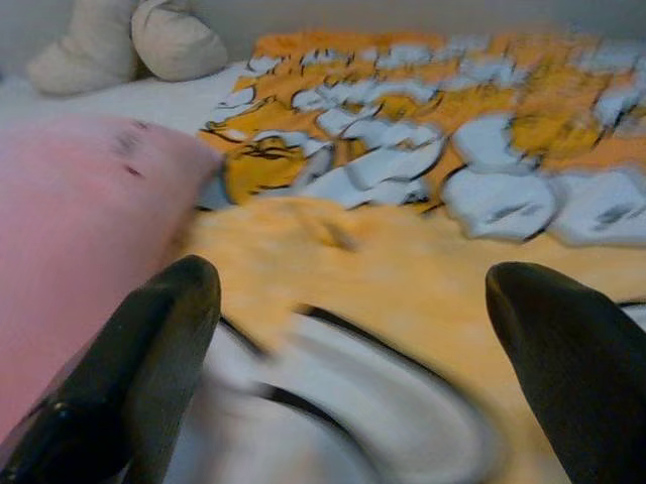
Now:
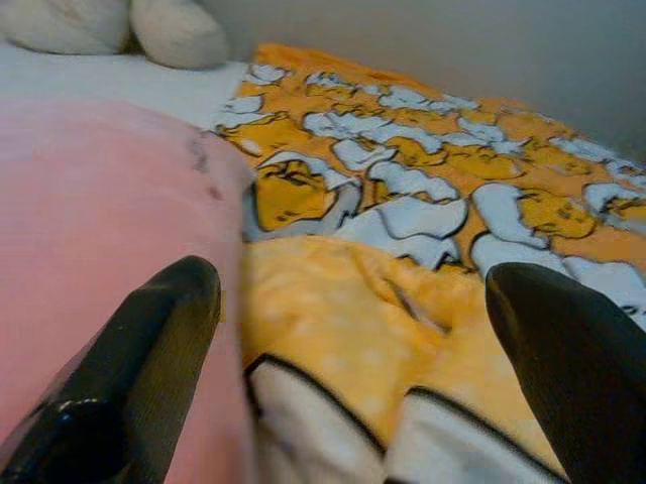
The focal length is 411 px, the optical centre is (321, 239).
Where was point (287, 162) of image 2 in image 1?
[261, 141]
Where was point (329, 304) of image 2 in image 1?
[253, 252]
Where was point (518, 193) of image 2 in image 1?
[509, 123]
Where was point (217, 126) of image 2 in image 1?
[207, 123]
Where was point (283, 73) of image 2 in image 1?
[279, 60]
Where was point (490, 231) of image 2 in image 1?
[467, 165]
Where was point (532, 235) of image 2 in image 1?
[518, 162]
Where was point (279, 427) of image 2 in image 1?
hidden
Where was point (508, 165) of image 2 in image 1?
[508, 98]
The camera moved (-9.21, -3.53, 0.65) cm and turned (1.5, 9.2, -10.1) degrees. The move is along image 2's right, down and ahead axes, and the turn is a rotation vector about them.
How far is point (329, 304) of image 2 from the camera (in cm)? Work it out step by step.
Same point in image 1: (253, 252)
Lens distortion: small
Without the rotation = (253, 252) rotated by (-1.5, -9.2, 10.1) degrees = (181, 245)
Disparity in x = 181 - 329 = -148 px
Pixels from centre = 181 - 321 = -140 px
Depth = (focal length · move right - pixels from centre · move ahead) / disparity = (411 · (-9.21) - (-140) · 0.65) / (-148) = (-3785.31 - (-91)) / (-148) = -3694.31 / (-148) = 25.0 cm
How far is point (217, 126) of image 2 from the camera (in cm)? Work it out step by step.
Same point in image 1: (207, 123)
Lens distortion: small
Without the rotation = (207, 123) rotated by (-1.5, -9.2, 10.1) degrees = (156, 103)
Disparity in x = 156 - 217 = -61 px
Pixels from centre = 156 - 321 = -165 px
Depth = (focal length · move right - pixels from centre · move ahead) / disparity = (411 · (-9.21) - (-165) · 0.65) / (-61) = (-3785.31 - (-107.25)) / (-61) = -3678.06 / (-61) = 60.3 cm
